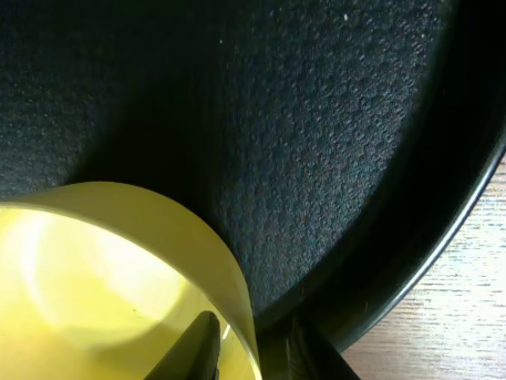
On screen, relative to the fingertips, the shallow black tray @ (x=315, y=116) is higher.
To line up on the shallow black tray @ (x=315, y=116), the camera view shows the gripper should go up.
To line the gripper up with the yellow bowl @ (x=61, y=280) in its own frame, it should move 8.1 centimeters to the left and 2.4 centimeters down.
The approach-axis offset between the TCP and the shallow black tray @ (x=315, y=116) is 4.3 centimeters.
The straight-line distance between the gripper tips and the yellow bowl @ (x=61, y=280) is 9.9 centimeters.
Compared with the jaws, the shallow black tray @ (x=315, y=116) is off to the right.
